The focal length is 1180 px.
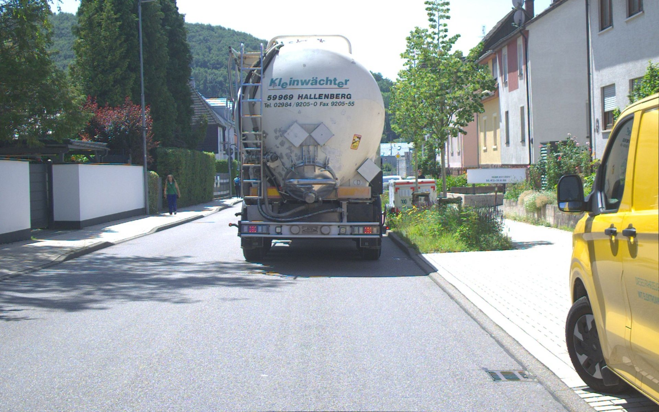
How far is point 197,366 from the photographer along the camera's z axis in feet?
31.6

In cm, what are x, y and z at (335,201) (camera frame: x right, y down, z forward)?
(15, -2, 2157)

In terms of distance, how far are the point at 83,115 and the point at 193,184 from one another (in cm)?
2196

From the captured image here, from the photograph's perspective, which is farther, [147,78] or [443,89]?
[147,78]

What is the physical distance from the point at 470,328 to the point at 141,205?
3122 cm

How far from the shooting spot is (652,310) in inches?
250

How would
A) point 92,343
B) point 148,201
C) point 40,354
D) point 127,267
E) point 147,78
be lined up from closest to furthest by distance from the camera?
1. point 40,354
2. point 92,343
3. point 127,267
4. point 148,201
5. point 147,78

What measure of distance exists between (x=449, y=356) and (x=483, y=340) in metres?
0.96

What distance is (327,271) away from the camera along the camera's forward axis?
1885 centimetres

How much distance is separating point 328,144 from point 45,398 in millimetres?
10928

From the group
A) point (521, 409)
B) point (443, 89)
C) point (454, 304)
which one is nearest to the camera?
point (521, 409)

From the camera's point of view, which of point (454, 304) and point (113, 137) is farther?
point (113, 137)

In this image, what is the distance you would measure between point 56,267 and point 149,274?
2.83 m

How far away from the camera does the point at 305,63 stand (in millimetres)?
18829

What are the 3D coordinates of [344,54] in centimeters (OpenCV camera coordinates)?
(28, -236, 1897)

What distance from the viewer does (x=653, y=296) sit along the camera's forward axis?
6.15 meters

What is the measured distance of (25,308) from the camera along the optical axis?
13846mm

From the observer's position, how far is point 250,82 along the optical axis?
1878 centimetres

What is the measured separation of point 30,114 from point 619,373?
26.0m

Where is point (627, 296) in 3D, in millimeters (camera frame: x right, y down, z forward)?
(1754, 549, 6866)

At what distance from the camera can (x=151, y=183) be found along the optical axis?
44.2m

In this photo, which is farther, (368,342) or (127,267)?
(127,267)

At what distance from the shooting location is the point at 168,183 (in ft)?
157
